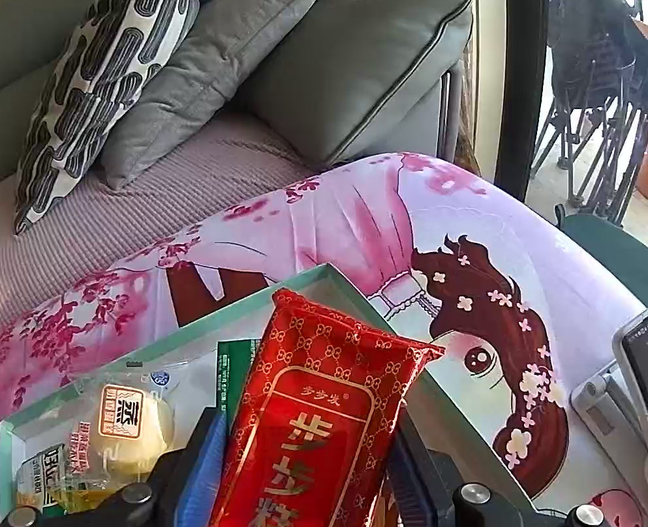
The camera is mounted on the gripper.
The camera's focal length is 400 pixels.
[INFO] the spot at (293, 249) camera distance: 0.350m
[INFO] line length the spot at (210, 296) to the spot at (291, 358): 0.222m
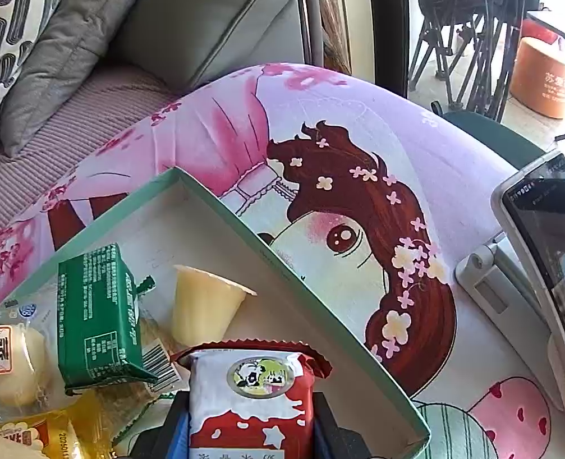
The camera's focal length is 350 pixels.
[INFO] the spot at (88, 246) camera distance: 0.223m
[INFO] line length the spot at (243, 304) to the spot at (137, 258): 0.090m
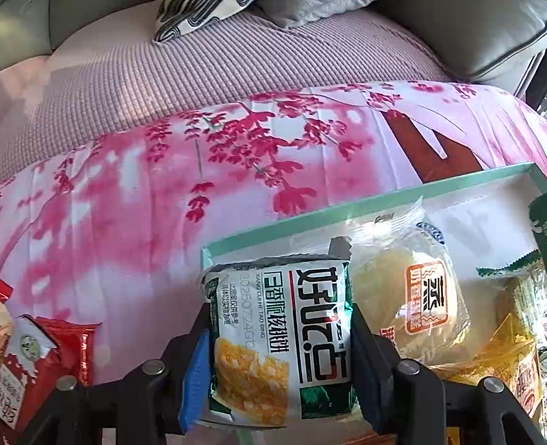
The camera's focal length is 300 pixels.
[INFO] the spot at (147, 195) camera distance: 0.205m
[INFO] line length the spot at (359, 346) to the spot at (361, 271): 0.042m
